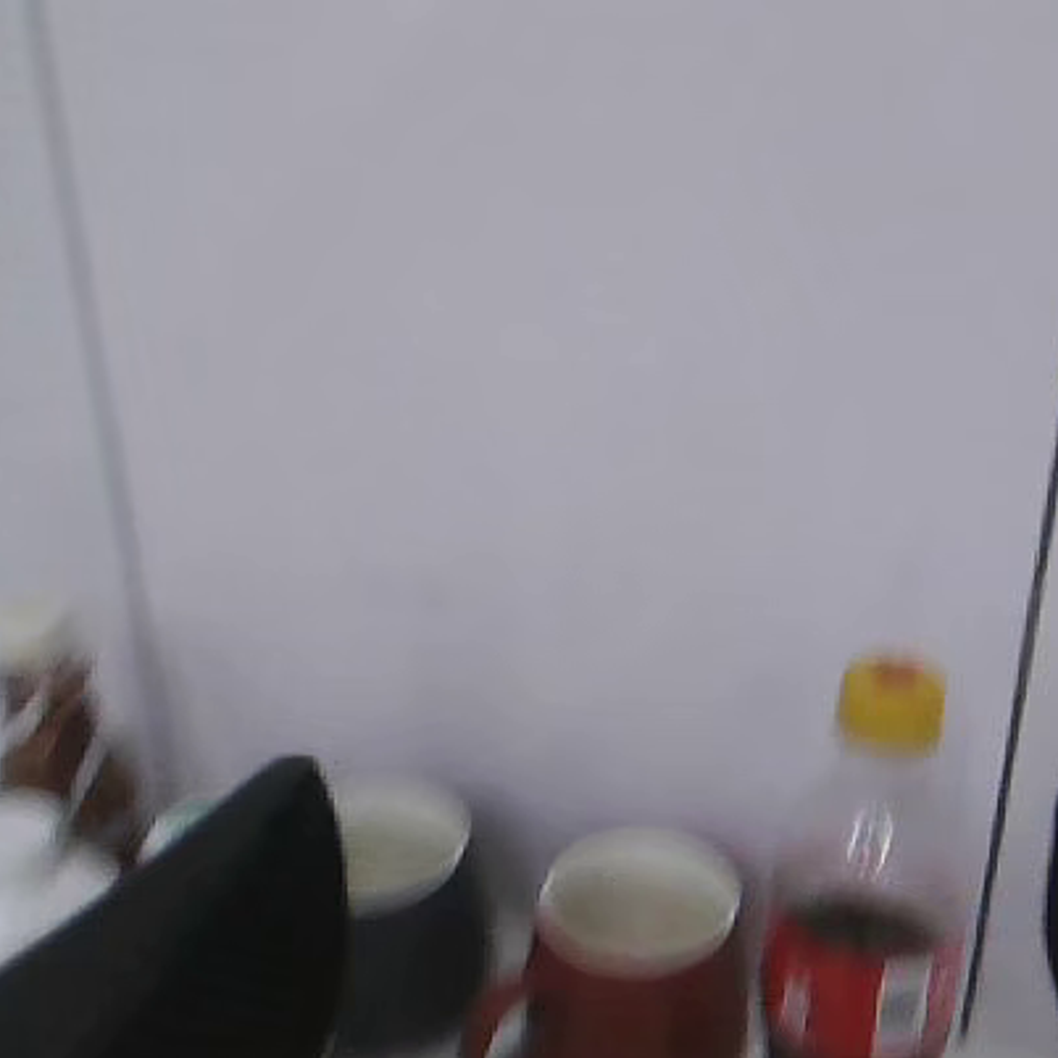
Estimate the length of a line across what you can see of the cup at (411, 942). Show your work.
Real span ≈ 10.9 cm
Opposite edges: (410, 782), (413, 1043)
Apparent span = √((413 - 410)² + (1043 - 782)²) = 261 px
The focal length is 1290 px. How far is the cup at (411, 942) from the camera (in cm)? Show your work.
Depth = focal length · real span / apparent span = 1290 · 10.9 / 261 = 53.9 cm
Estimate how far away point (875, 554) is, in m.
0.472
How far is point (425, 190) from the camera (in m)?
0.476
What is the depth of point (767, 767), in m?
0.529
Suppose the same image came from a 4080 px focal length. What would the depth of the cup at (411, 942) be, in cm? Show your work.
Depth = focal length · real span / apparent span = 4080 · 10.9 / 261 = 170.4 cm
